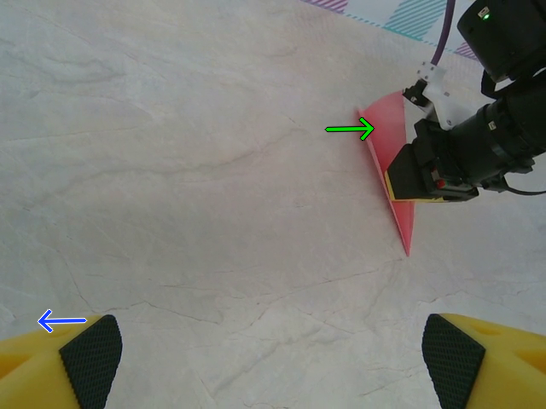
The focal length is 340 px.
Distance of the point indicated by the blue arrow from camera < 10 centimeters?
No.
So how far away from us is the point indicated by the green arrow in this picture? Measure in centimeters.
42.0 centimeters.
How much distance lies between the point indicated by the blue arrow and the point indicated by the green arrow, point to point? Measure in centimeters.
38.8 centimeters.
